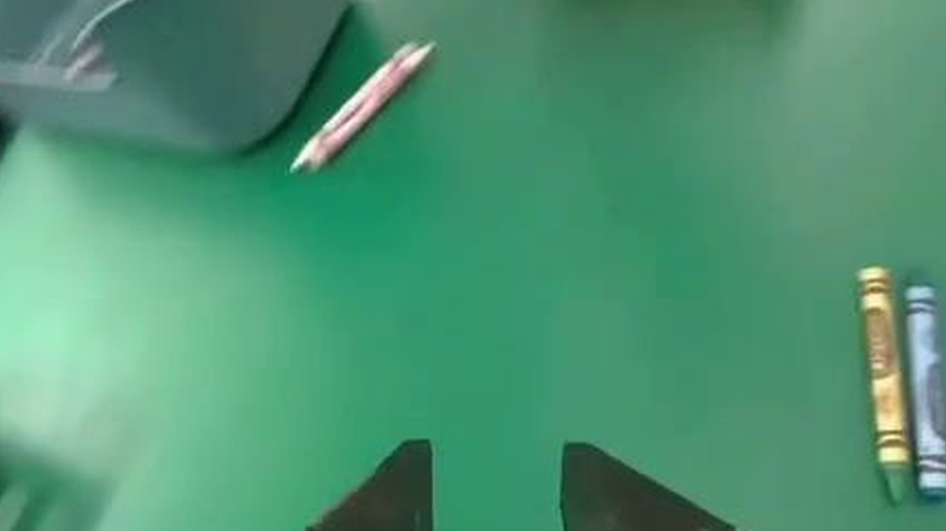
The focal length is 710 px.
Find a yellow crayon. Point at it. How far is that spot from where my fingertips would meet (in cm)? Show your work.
Where the fingertips would meet: pixel (500, 473), depth ≈ 11.0 cm
Yellow crayon: pixel (874, 284), depth ≈ 27.1 cm
Forward = object depth − fingertip depth = 27.1 − 11.0 = 16.1 cm
Right of the fingertips ≈ 15.9 cm
Down from the fingertips ≈ -4.4 cm
Total distance = √(forward² + right² + down²) = √(16.1² + 15.9² + (-4.4)²) = 23.1 cm
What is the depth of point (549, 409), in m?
0.29
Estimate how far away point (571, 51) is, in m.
0.37
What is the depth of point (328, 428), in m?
0.32
